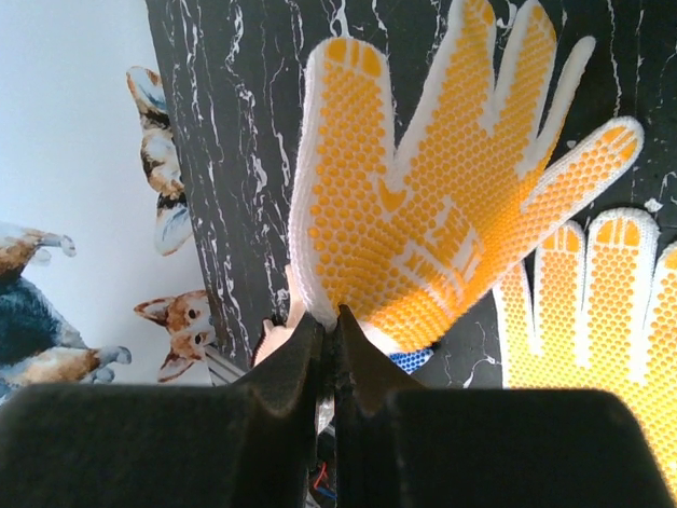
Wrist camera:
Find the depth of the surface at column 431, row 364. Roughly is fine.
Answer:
34 cm, roughly.
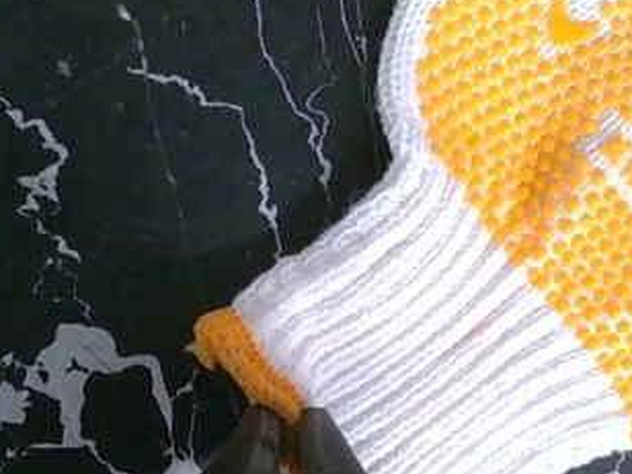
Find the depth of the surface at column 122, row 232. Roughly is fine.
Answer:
14 cm, roughly.
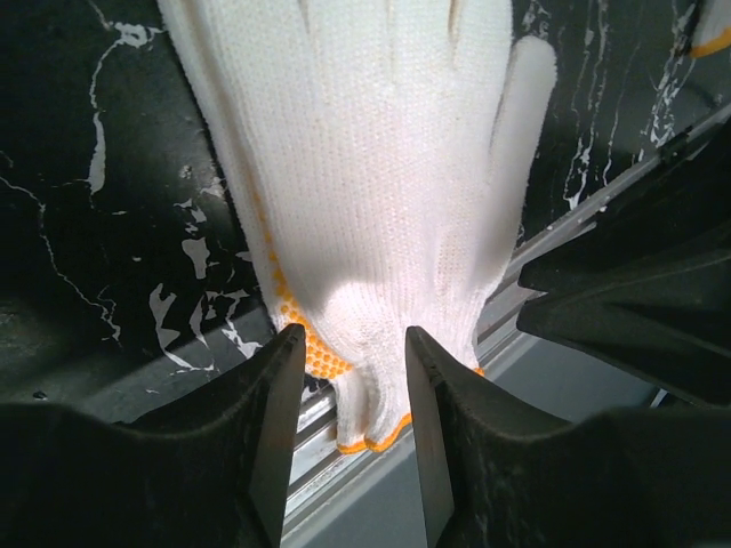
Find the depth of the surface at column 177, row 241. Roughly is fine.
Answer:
13 cm, roughly.
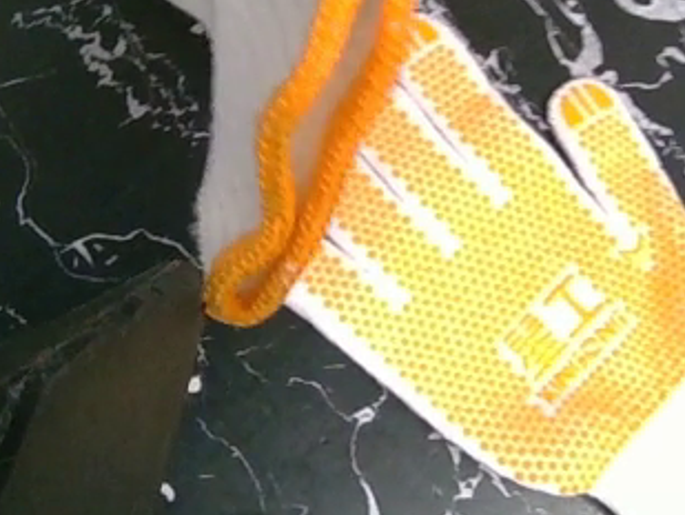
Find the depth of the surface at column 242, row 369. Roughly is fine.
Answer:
30 cm, roughly.
